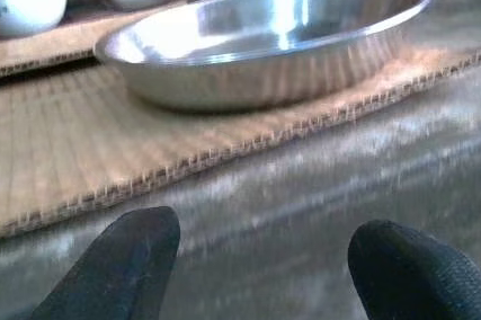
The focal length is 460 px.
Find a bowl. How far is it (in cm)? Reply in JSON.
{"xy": [314, 27], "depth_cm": 27.4}
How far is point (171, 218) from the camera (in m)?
0.104
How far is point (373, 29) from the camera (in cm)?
17.3
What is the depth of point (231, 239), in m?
0.140
